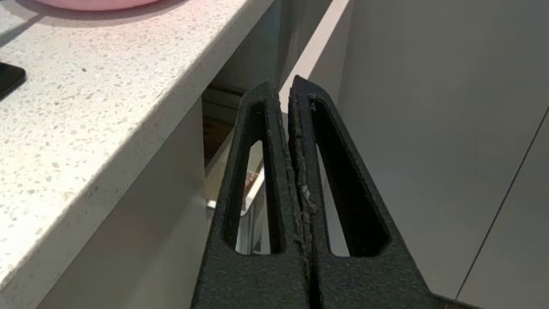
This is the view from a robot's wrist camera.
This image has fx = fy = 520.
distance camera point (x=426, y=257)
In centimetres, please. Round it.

roughly 109cm

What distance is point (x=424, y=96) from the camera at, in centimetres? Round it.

roughly 84cm

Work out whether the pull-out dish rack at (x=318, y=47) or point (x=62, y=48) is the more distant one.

the pull-out dish rack at (x=318, y=47)

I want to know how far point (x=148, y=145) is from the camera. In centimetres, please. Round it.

roughly 35cm

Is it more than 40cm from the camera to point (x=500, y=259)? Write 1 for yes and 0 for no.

1

